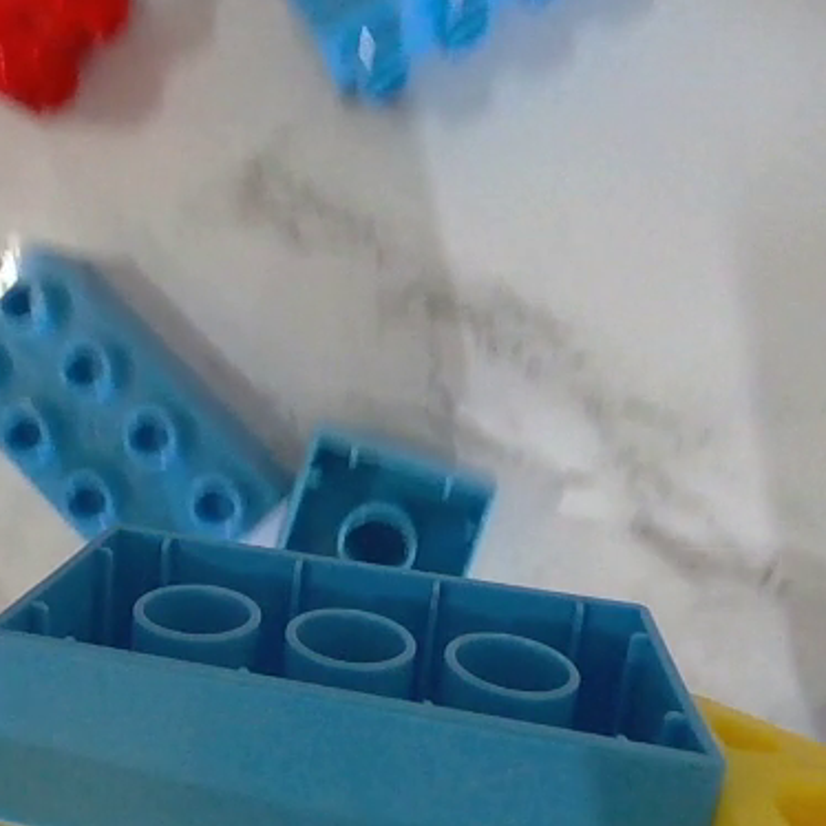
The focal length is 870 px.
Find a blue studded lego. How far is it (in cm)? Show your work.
Pixel: (113, 407)
Edge pixels: (36, 485), (171, 352)
Apparent size = √((171 - 36)² + (485 - 352)²) = 190 px
Actual size ≈ 3.3 cm
Depth = focal length × actual size / apparent size = 870 × 3.3 / 190 = 15.1 cm
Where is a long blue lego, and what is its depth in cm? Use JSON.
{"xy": [345, 727], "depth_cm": 7.0}
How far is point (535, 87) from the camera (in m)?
0.156
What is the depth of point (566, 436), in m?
0.159
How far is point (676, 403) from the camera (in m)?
0.156
